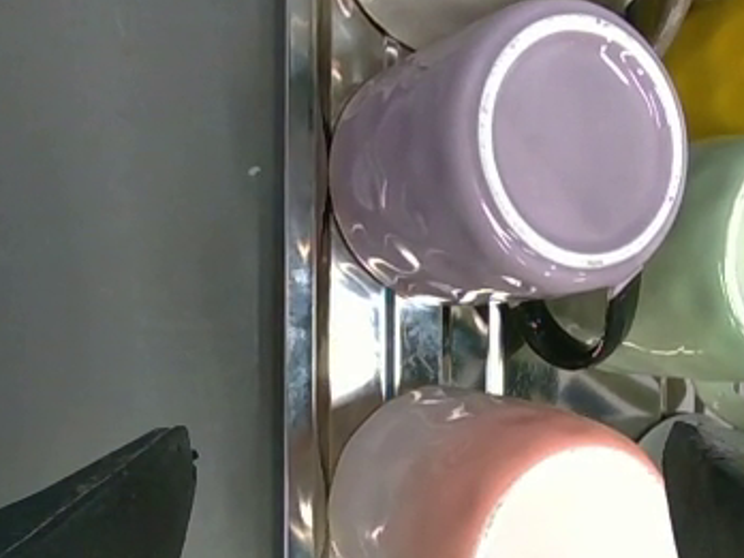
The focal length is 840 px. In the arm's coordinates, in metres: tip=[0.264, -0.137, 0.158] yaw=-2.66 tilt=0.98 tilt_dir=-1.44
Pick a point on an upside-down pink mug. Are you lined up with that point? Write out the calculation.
Upside-down pink mug: at (507, 546)
Going straight down, the gripper lands at: (230, 409)
Error right in the image: about 0.053 m
Error up in the image: about -0.033 m
Image right, in the arm's axes = (cos(yaw), sin(yaw)) = (cos(-2.66), sin(-2.66)) = (-0.886, -0.463)
Image up, in the arm's axes = (-sin(yaw), cos(yaw)) = (0.463, -0.886)
Move = error right * image right + error up * image up = 0.053 * (-0.886, -0.463) + (-0.033) * (0.463, -0.886) = (-0.062, 0.005) m
Goal = tip + move = (0.264, -0.137) + (-0.062, 0.005) = (0.202, -0.132) m
Length of the move = sqrt((-0.062)^2 + 0.005^2) = 0.062 m
Lined up (within 0.02 m)? 0.062 >= 0.02, so no
